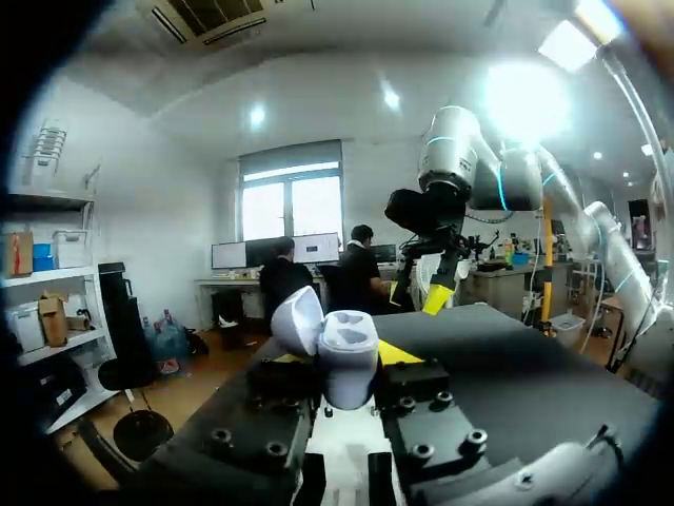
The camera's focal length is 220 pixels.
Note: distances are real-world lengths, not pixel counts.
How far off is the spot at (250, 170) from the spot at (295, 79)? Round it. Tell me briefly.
That's roughly 6 feet.
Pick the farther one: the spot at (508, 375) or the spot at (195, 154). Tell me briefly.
That's the spot at (195, 154).
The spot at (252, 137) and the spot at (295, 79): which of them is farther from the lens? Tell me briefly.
Looks like the spot at (252, 137).
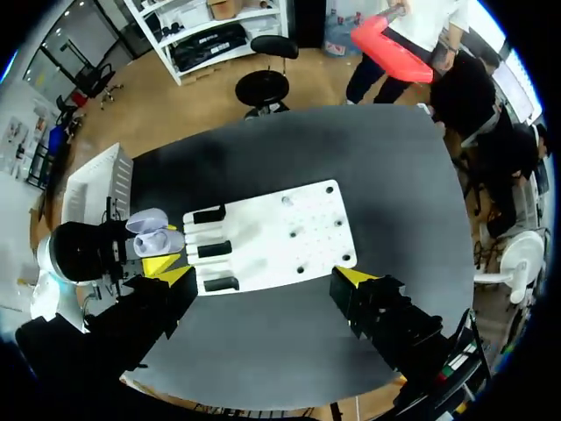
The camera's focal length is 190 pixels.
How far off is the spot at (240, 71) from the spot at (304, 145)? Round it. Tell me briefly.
That's roughly 5 feet.
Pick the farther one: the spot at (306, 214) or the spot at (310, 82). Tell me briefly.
That's the spot at (310, 82).
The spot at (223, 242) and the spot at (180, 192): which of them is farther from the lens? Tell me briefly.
Looks like the spot at (180, 192).
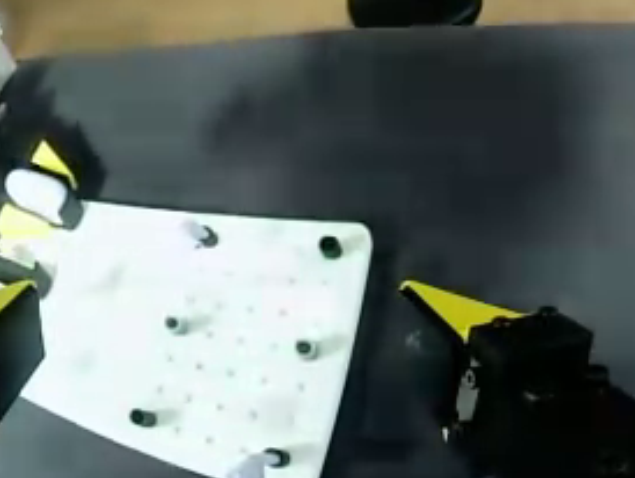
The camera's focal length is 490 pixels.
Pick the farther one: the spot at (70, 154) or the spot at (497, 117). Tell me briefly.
That's the spot at (70, 154).
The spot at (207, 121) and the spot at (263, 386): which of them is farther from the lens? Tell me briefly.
Looks like the spot at (207, 121).
